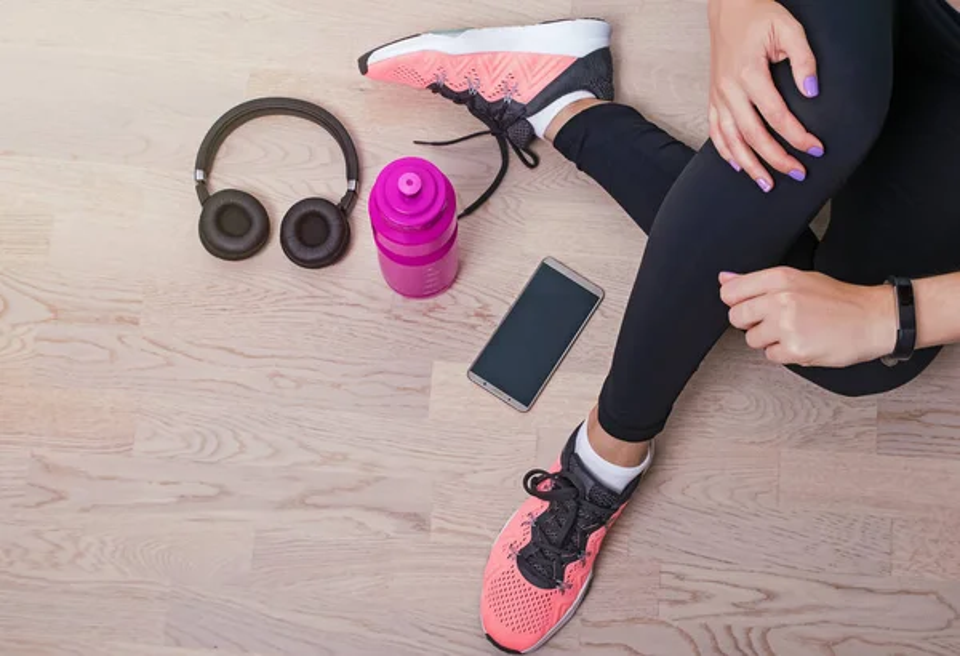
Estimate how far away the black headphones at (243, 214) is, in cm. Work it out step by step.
Edge pixels: (297, 98), (298, 266)
Real size across the line of sight ≈ 20.5 cm
Apparent size = sqrt((298 - 297)^2 + (266 - 98)^2) = 168 px
Focal length ≈ 880 px
Distance = focal length * real size / apparent size = 880 * 20.5 / 168 = 107.4 cm
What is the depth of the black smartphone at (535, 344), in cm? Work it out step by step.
Edge pixels: (576, 272), (493, 396)
Real size across the line of sight ≈ 18.2 cm
Apparent size = sqrt((576 - 493)^2 + (396 - 272)^2) = 149 px
Distance = focal length * real size / apparent size = 880 * 18.2 / 149 = 107.5 cm
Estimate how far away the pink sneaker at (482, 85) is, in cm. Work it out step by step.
Edge pixels: (417, 144), (601, 19)
Real size across the line of sight ≈ 27.3 cm
Apparent size = sqrt((601 - 417)^2 + (144 - 19)^2) = 222 px
Distance = focal length * real size / apparent size = 880 * 27.3 / 222 = 108.2 cm
